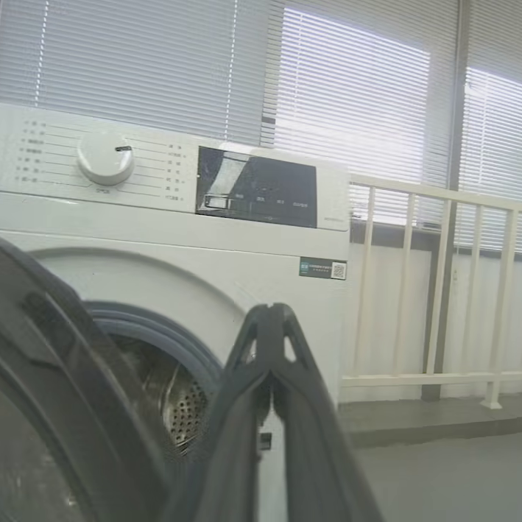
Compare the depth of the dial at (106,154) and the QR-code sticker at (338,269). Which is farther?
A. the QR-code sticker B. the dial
A. the QR-code sticker
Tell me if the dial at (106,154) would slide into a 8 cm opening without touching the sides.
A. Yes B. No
A. Yes
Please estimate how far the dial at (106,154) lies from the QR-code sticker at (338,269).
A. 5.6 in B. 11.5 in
B. 11.5 in
